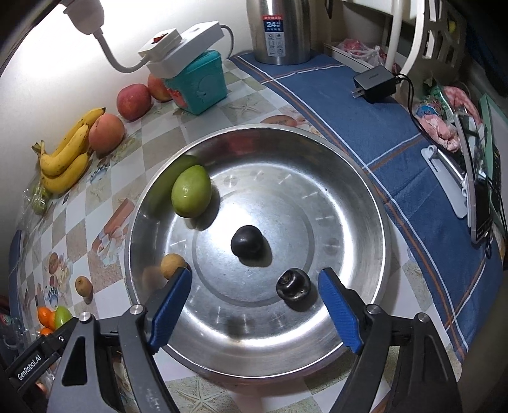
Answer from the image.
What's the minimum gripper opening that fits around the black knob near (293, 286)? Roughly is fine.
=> 3 cm.
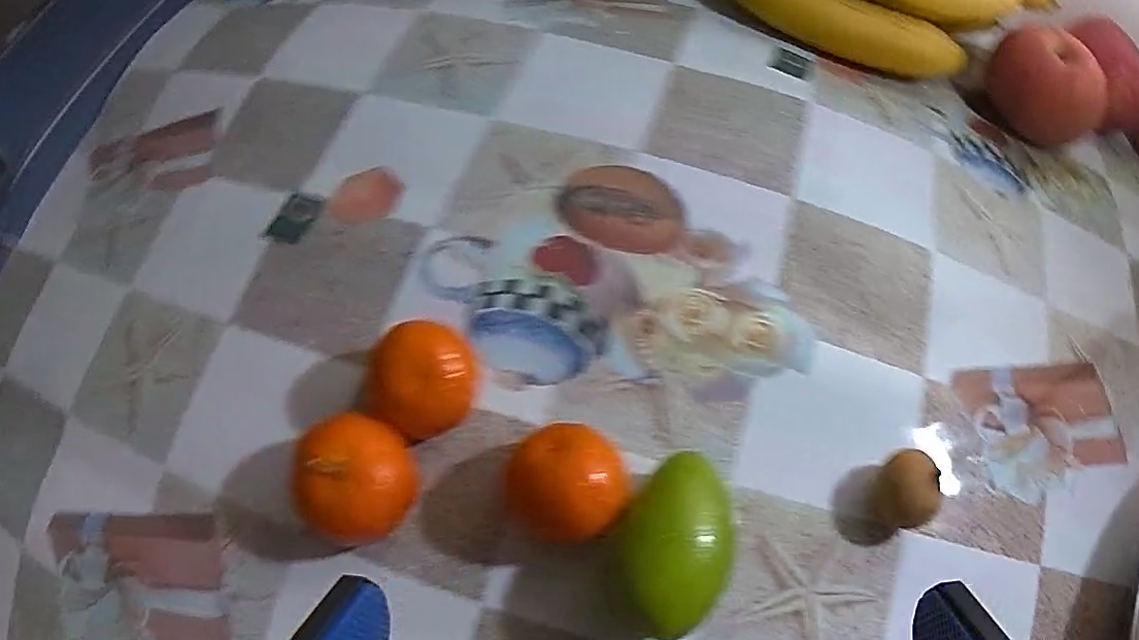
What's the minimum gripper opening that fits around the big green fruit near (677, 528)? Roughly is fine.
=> 3 cm.
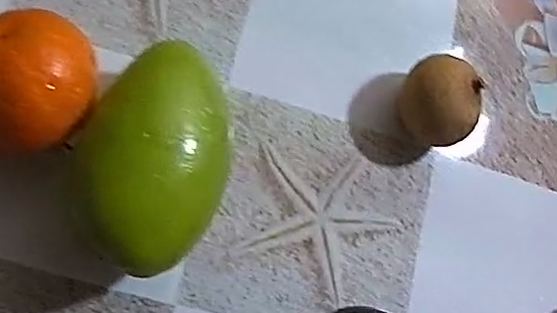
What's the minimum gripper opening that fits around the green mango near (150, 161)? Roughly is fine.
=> 3 cm.
